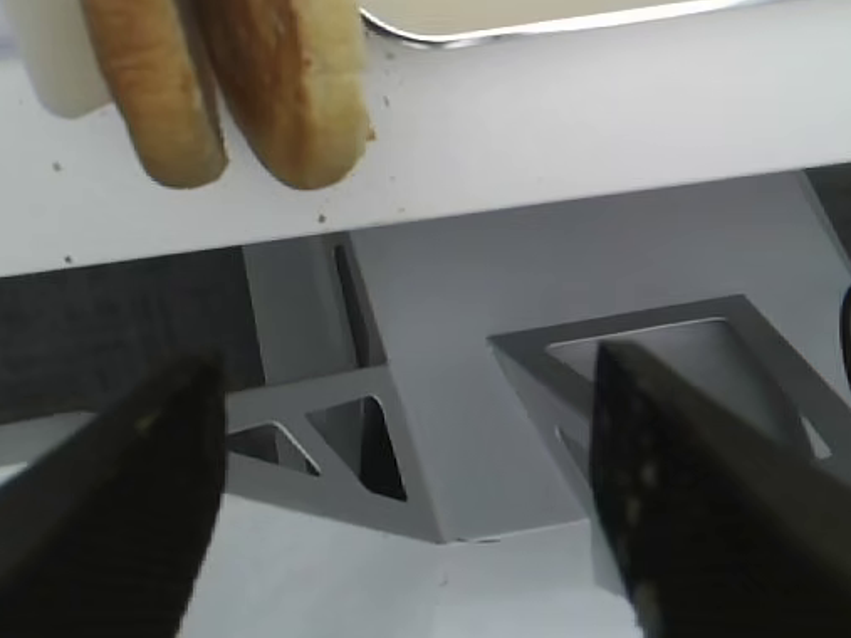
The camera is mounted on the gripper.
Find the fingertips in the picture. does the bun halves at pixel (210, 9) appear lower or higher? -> In the picture, the bun halves at pixel (210, 9) appears higher than the fingertips.
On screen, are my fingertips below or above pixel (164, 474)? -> The fingertips appear above pixel (164, 474) in the picture.
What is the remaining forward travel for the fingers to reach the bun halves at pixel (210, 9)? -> Roughly 3.2 in ahead of the tips.
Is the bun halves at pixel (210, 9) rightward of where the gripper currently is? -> No.
